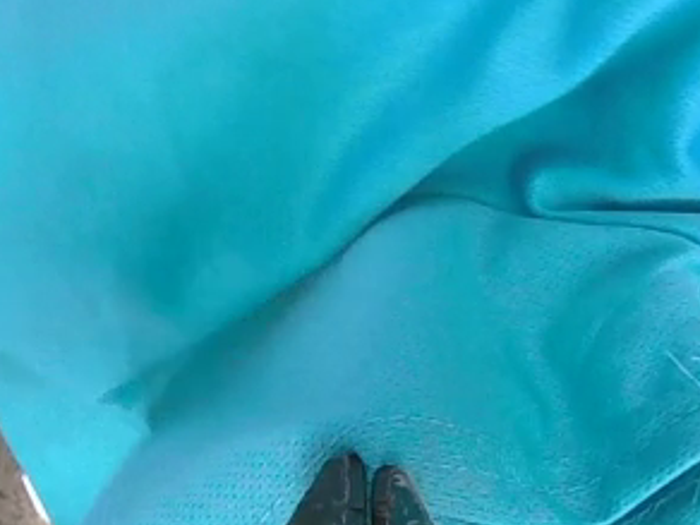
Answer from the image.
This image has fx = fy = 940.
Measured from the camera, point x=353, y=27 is 19.5 cm away.
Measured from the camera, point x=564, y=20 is 19.8 cm away.
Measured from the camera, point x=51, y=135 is 19.7 cm away.
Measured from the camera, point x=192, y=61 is 19.5 cm away.
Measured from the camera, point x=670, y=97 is 20.1 cm away.
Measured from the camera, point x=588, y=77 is 20.3 cm away.
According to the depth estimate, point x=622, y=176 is 20.2 cm from the camera.
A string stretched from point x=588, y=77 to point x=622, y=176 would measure 2.2 cm.
